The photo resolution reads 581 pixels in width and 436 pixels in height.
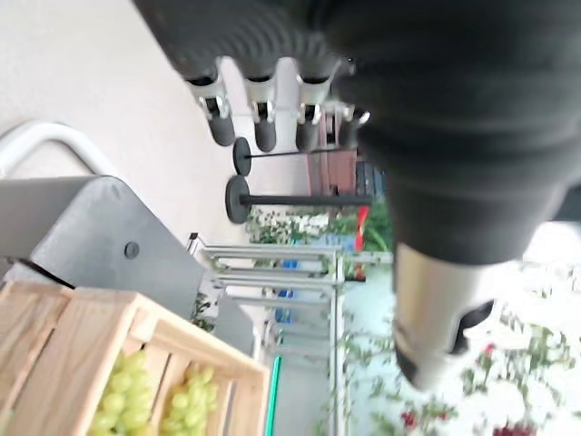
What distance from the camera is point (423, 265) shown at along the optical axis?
83 millimetres

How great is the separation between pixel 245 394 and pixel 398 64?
634mm

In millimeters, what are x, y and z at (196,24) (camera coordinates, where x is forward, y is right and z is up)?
(74, -26, 54)

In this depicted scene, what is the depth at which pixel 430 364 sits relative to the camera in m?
0.106

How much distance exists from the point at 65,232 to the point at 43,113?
2.075 ft

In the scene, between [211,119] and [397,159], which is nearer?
[397,159]

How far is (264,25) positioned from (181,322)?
268 mm

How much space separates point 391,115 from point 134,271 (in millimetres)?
439

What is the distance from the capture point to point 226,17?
2.79 inches

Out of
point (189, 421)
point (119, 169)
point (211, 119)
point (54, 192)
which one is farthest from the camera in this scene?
point (119, 169)

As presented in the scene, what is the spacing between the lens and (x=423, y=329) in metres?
0.097

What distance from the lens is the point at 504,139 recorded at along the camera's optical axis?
55 mm

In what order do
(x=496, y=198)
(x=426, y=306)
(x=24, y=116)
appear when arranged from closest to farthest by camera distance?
(x=496, y=198)
(x=426, y=306)
(x=24, y=116)

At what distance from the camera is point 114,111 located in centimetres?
93.3

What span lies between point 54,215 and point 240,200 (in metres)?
1.459

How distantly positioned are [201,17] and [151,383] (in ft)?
1.478

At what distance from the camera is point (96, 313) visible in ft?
0.742

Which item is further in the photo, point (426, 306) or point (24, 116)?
point (24, 116)

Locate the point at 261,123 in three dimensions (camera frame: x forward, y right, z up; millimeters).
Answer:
(172, -21, 66)

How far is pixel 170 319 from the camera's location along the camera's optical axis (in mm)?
261

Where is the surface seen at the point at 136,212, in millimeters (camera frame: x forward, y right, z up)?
(422, -237, 31)

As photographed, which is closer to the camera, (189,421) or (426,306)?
(426,306)

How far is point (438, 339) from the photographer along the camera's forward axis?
0.096 m
